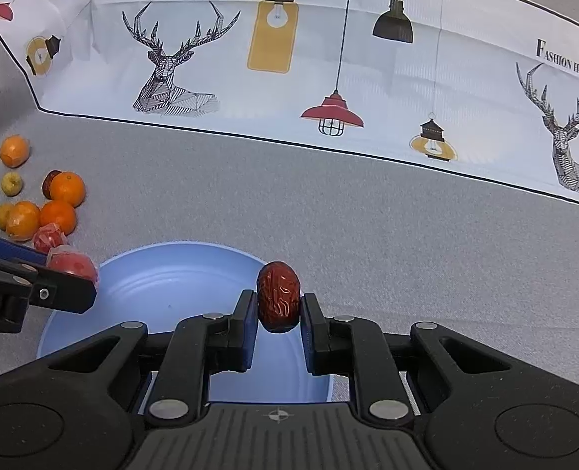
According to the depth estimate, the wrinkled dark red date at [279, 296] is 15 centimeters from the camera.
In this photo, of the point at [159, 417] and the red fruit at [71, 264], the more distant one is the red fruit at [71, 264].
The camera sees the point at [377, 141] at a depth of 45 centimeters.
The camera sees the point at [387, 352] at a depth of 8 centimeters.
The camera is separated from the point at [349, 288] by 30 centimeters.
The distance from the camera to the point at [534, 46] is 43 centimeters.
